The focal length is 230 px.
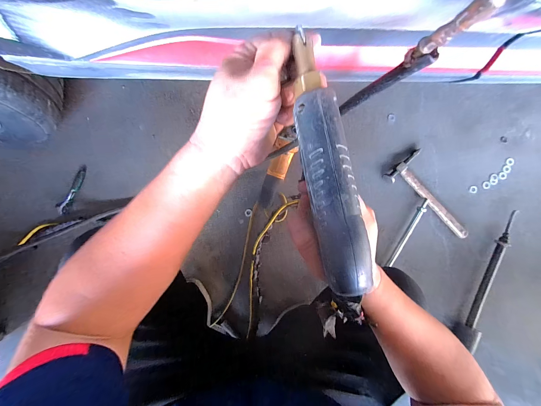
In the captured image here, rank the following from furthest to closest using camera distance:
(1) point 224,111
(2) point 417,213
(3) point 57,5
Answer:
(2) point 417,213 → (3) point 57,5 → (1) point 224,111

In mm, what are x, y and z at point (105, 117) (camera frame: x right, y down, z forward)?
(-536, -278, 736)

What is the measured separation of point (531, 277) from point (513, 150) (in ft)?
1.371

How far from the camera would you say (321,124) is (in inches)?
6.90

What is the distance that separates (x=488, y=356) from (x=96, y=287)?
1076 millimetres

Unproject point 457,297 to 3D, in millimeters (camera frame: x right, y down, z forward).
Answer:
(581, 295, 707)

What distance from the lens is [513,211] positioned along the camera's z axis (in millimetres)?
689

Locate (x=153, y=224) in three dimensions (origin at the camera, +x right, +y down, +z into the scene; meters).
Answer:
(-0.108, 0.020, 0.209)

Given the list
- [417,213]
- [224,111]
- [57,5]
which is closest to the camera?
[224,111]

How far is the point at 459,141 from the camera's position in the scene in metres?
0.727

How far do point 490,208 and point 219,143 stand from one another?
35.21 inches

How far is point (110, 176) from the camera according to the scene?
778 mm

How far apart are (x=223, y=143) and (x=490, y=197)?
88.5cm

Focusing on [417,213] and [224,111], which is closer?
[224,111]

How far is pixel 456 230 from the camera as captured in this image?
2.290 feet

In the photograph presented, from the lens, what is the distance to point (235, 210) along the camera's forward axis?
0.747 meters

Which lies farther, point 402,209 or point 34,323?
point 402,209

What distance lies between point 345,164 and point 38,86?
27.98 inches

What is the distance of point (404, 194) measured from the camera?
728mm

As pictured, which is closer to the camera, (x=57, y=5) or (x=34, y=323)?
(x=34, y=323)

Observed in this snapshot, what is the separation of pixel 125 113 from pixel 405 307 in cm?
90.2

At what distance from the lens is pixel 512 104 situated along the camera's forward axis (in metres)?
0.698

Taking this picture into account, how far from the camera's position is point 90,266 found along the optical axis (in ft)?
0.674
